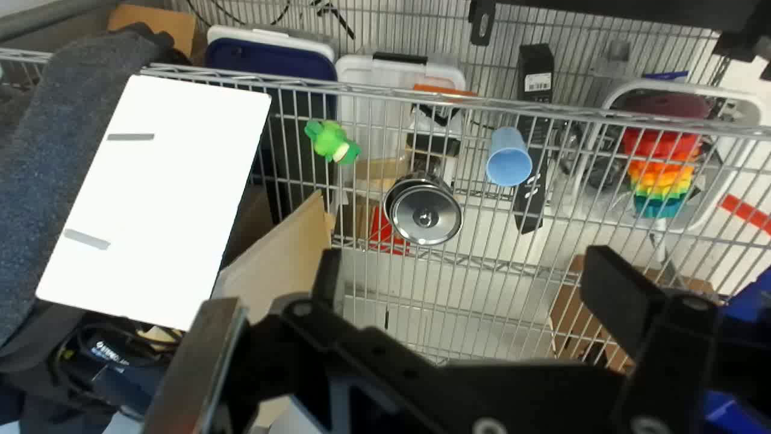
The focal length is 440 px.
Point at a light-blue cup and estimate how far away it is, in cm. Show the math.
Position in the image: (508, 144)
Endpoints: (505, 186), (516, 129)
Size in pixels = √((516 − 505)² + (186 − 129)²) = 58 px
Real size ≈ 7.1 cm
Depth = focal length × real size / size in pixels = 440 × 7.1 / 58 = 53.9 cm
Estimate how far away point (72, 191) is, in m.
0.552
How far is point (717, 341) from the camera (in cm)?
10.5
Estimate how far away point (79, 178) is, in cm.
55.8
